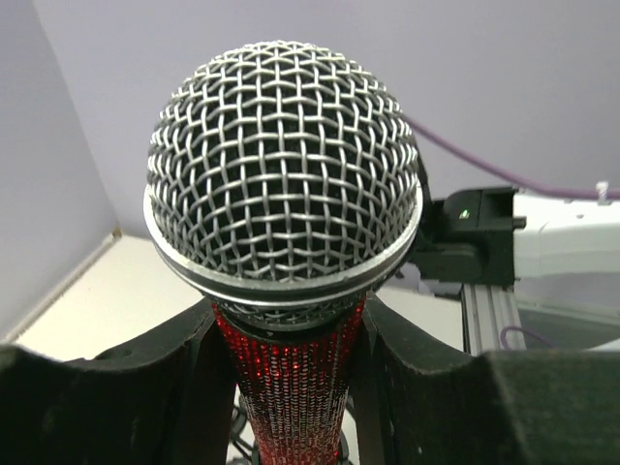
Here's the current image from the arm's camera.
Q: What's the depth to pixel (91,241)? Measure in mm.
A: About 774 mm from the camera.
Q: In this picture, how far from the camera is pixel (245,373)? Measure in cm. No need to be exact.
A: I'd say 11 cm.
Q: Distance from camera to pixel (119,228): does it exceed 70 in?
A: No.
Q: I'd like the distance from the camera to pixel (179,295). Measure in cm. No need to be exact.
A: About 69 cm from the camera.
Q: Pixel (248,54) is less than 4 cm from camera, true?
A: No.
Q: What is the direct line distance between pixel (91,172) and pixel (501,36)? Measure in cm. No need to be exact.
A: ~74 cm
